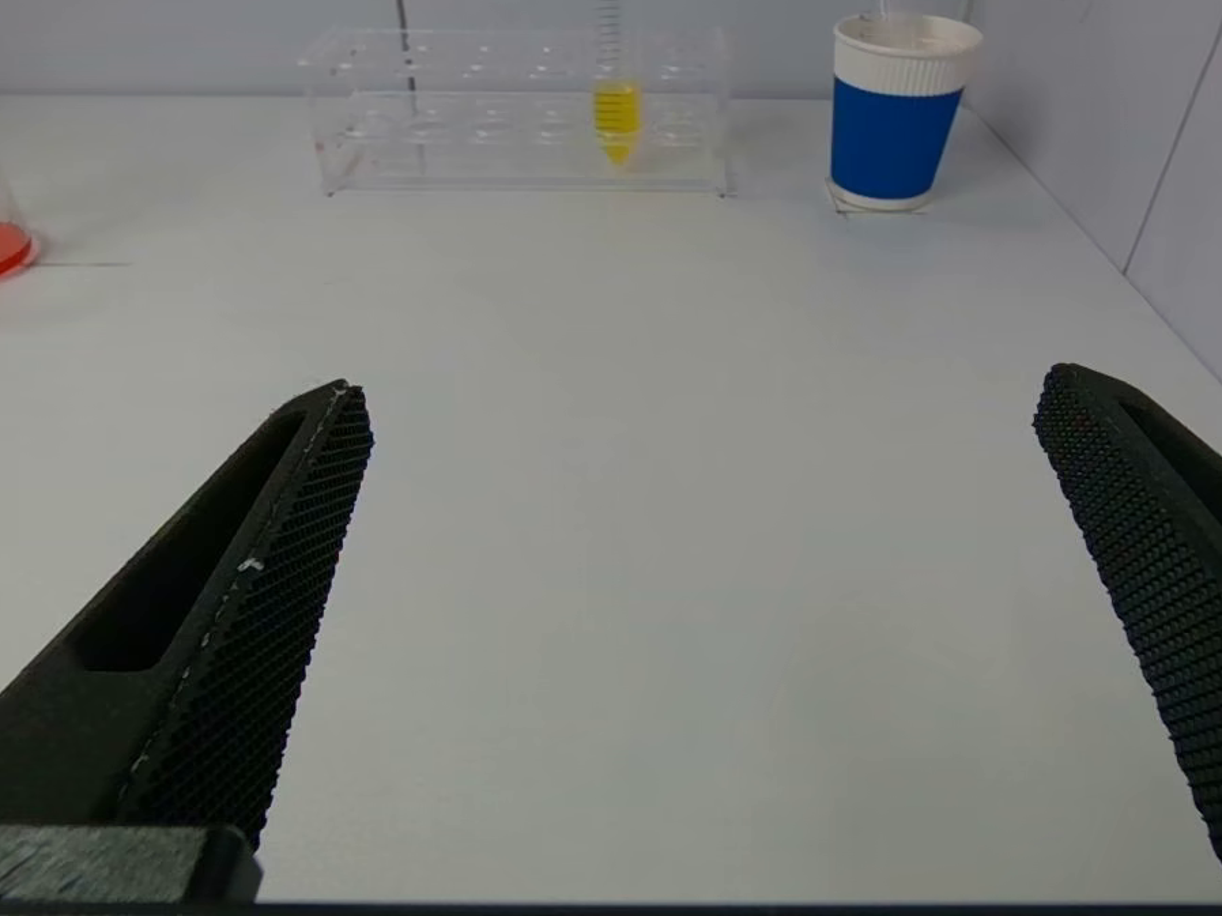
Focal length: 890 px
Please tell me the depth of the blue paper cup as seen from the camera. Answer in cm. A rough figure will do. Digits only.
44
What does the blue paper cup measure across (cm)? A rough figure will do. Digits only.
6
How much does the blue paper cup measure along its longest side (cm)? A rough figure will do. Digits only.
11
